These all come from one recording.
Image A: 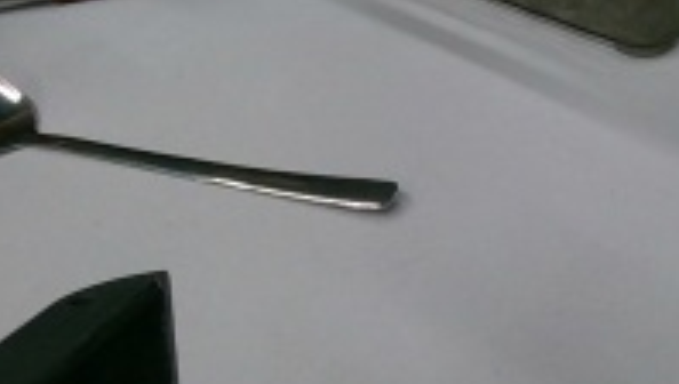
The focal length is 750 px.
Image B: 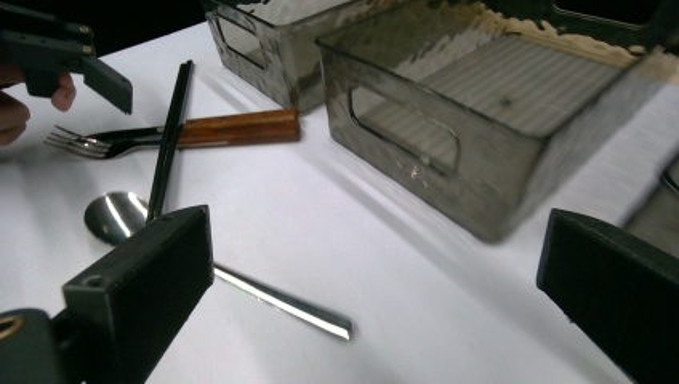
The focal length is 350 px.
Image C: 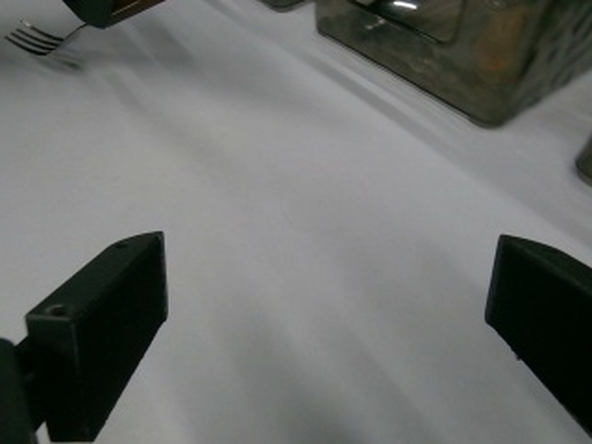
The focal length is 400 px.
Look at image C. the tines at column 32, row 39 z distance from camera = 31 cm
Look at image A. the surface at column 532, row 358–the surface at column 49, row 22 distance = 25 cm
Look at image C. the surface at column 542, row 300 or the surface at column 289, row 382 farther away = the surface at column 289, row 382
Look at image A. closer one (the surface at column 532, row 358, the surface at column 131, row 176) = the surface at column 532, row 358
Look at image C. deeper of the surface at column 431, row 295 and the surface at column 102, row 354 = the surface at column 431, row 295
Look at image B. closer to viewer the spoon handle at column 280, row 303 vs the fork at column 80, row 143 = the spoon handle
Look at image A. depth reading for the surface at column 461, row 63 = 23 cm
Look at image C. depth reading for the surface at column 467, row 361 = 14 cm
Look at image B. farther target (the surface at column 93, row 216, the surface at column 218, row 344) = the surface at column 93, row 216
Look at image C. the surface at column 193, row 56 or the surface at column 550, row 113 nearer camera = the surface at column 550, row 113
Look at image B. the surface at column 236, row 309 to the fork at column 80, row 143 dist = 22 cm
